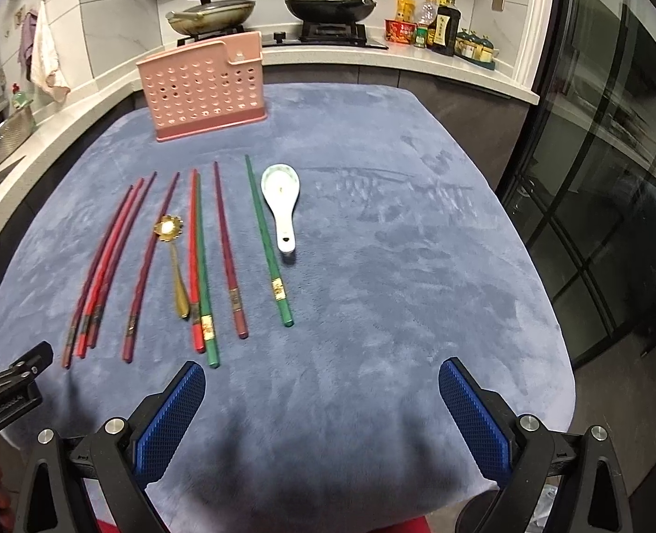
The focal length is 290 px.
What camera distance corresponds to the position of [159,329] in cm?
19.5

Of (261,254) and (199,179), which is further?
(199,179)

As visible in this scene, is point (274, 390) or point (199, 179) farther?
point (199, 179)

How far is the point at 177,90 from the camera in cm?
32.6

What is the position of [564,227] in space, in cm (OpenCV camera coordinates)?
(84.0, -15.2, 76.7)

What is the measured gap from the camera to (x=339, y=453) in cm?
14.9

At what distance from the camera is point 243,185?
0.995 feet

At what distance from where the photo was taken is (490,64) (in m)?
0.812

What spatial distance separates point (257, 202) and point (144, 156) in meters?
0.248

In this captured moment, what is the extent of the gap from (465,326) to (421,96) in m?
0.808

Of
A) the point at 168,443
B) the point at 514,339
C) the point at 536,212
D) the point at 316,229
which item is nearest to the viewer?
the point at 168,443

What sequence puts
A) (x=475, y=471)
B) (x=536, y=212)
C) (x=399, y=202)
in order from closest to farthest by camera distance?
(x=475, y=471)
(x=399, y=202)
(x=536, y=212)

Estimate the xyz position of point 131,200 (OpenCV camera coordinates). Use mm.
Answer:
(-238, -84, 288)

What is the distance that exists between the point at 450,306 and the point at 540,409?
0.119 m

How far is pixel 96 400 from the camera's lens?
153 millimetres

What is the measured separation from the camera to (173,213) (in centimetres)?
27.5

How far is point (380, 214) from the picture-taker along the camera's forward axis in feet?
0.912

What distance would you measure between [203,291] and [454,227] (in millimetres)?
242

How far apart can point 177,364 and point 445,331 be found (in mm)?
200

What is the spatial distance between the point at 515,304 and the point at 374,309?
0.440ft

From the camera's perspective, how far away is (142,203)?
286 mm

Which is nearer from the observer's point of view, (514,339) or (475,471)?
(475,471)

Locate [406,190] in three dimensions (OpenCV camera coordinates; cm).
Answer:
(8.7, -8.5, 30.6)
